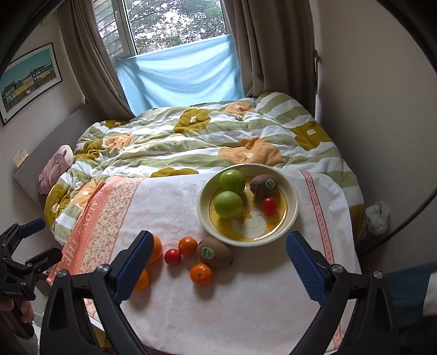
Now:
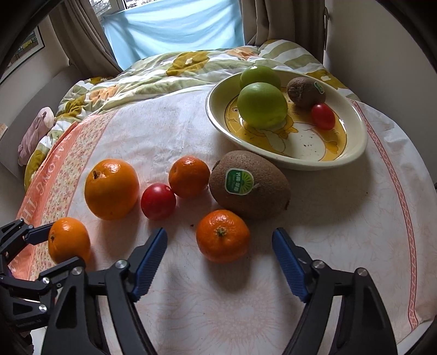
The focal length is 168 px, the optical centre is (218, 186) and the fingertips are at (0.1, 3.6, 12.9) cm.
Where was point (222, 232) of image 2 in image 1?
[199, 273]
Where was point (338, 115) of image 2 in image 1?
[285, 197]
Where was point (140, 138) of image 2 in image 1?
[159, 214]
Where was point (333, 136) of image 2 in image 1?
[275, 217]
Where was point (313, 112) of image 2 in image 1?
[263, 203]
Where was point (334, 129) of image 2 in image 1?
[278, 211]
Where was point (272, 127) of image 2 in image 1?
[236, 215]
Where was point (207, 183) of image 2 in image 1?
[196, 250]
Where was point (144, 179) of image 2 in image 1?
[164, 243]
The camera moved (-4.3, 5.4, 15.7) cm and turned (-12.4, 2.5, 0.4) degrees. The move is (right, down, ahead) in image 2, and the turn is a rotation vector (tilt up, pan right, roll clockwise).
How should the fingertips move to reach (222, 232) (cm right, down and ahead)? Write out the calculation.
Match in image 1: (199, 273)
Lens distortion: too large to triangulate
Estimated depth ≈ 10.5 cm
Right of the camera = (x - centre x) · depth / focal length = (222 - 218) · 10.5 / 168 = 0.2 cm
Down from the camera = (y - centre y) · depth / focal length = (232 - 186) · 10.5 / 168 = 2.9 cm
Offset = (right, down, depth) - fingertips = (0.2, 2.9, 10.5) - (0.1, 3.6, 12.9) = (0.1, -0.7, -2.4) cm
Is that point where the fingertips would close? maybe
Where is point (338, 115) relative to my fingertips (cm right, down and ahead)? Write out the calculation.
Match in image 1: (285, 197)
Lens distortion: too large to triangulate
Estimated depth ≈ 17.7 cm
Right of the camera ≈ 16.9 cm
Down from the camera ≈ -10.1 cm
Offset = (right, down, depth) - fingertips = (16.9, -10.1, 17.7) - (0.1, 3.6, 12.9) = (16.8, -13.7, 4.8) cm
Is that point where the fingertips would close? no
